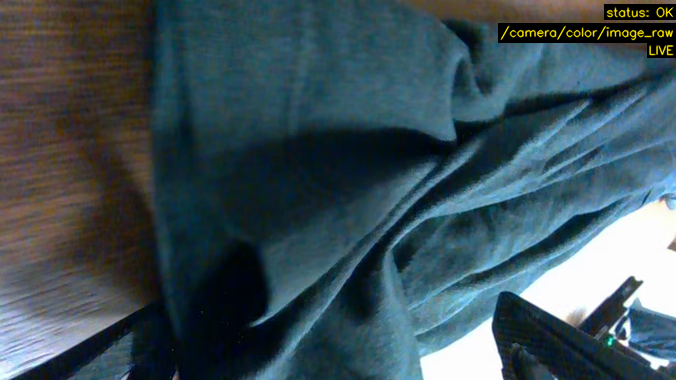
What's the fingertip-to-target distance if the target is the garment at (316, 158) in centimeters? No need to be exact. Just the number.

4

